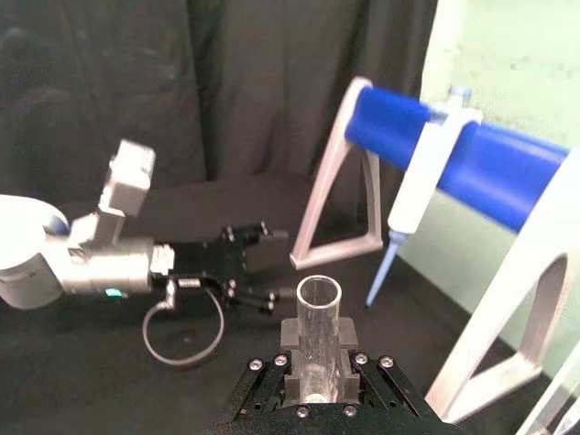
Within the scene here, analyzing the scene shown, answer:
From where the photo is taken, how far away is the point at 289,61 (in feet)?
2.466

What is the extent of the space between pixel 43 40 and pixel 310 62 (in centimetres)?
48.1

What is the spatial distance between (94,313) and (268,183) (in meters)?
0.464

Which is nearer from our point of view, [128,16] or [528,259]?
[528,259]

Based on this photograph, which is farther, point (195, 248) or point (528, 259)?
point (195, 248)

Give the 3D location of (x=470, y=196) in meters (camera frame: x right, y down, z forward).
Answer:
(0.162, -0.019, 0.323)

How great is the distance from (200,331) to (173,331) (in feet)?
0.108

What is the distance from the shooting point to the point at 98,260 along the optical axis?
344mm

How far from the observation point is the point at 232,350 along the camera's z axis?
1.405 feet

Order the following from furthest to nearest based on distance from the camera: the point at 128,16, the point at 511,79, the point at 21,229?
the point at 511,79, the point at 128,16, the point at 21,229

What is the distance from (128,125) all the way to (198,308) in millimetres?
408

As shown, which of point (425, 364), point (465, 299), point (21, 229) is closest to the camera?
point (21, 229)

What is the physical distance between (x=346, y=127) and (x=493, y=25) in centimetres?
44.2

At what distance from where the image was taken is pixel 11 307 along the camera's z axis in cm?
46.6

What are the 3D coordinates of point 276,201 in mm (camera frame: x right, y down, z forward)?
(-29, -35, 758)

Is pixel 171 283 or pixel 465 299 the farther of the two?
pixel 465 299

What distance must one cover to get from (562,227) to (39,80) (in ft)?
2.437

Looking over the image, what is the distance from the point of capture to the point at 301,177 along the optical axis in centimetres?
87.1

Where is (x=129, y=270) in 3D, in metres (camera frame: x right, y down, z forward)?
(-0.157, 0.052, 0.353)

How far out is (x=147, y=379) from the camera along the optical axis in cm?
38.9

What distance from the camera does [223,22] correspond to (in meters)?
0.673

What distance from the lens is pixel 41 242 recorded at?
1.058 feet

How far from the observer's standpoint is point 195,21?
2.155ft
